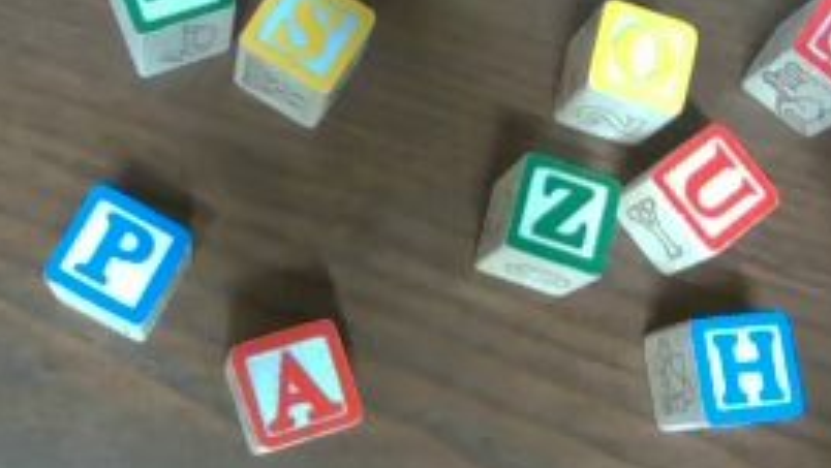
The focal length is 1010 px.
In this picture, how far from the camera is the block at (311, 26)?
0.286 m, roughly.
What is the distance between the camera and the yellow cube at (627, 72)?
Around 0.295 m.
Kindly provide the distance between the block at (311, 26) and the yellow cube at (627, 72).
Best guess: 0.094 m.
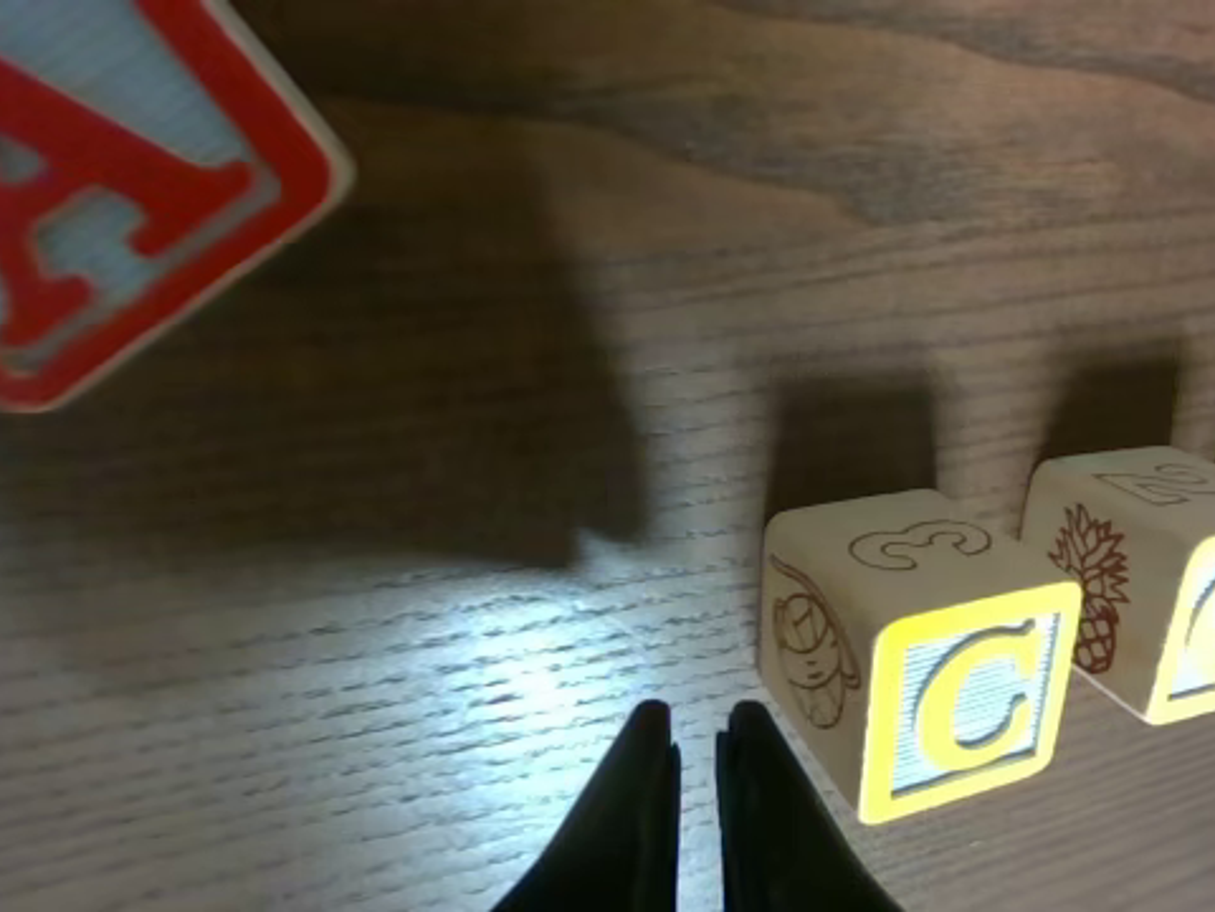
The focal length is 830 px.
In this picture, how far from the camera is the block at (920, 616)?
0.092 m, roughly.
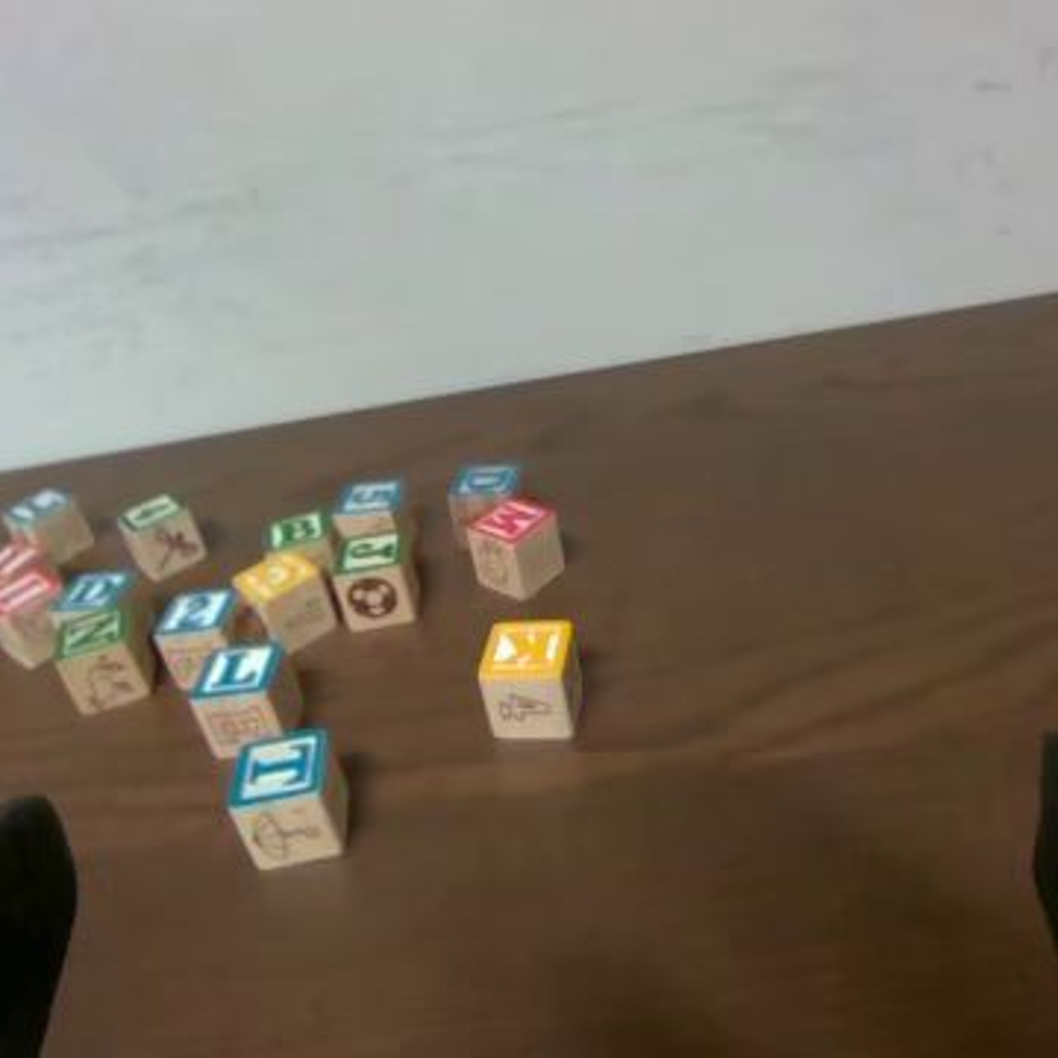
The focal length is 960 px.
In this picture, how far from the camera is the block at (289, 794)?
0.298 m, roughly.
